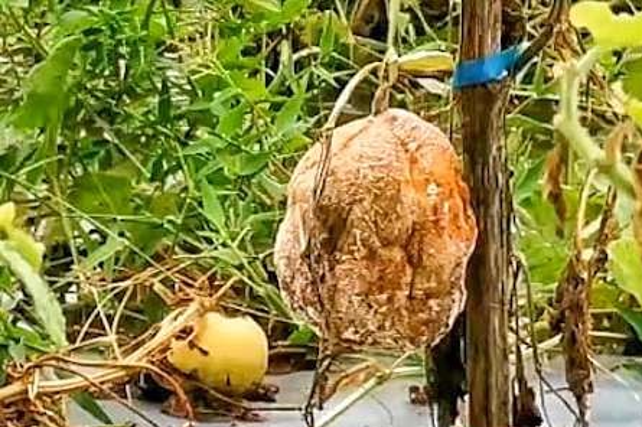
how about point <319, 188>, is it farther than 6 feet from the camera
No
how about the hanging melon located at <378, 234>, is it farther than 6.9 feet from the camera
No
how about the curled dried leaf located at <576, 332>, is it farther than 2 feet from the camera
Yes
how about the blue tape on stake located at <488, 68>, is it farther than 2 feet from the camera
Yes
